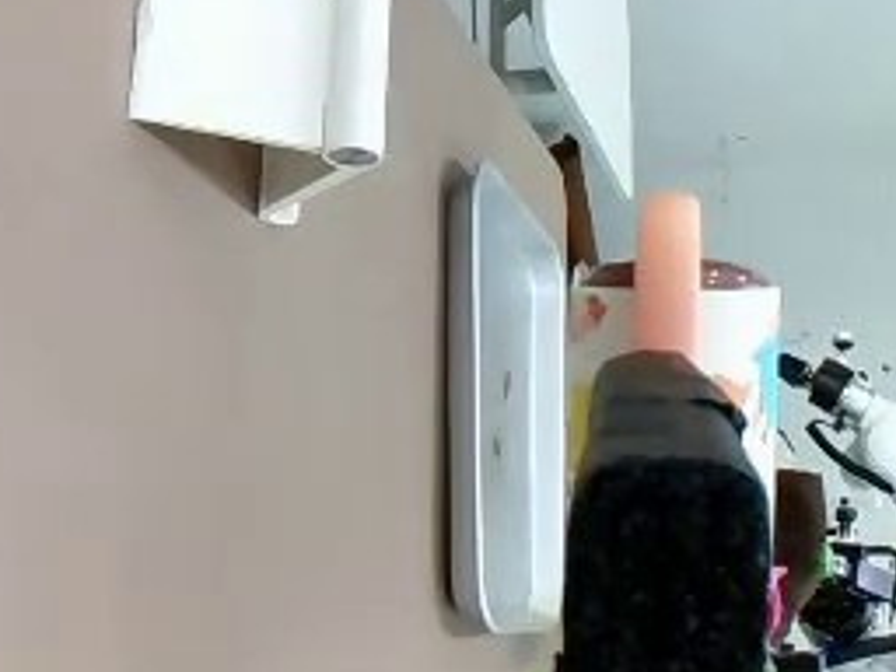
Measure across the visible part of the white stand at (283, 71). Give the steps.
Physical size ≈ 10.9 cm
Endpoints: (133, 54), (386, 84)
Size in pixels = sqrt((386 - 133)^2 + (84 - 54)^2) = 255 px
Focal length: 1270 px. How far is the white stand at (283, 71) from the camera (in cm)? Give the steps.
Depth = focal length * physical size / size in pixels = 1270 * 10.9 / 255 = 54.3 cm
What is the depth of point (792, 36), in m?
3.535
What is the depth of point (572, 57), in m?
1.567
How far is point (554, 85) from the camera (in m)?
1.511
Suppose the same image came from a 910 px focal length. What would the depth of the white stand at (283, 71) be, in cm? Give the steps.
Depth = focal length * physical size / size in pixels = 910 * 10.9 / 255 = 38.9 cm
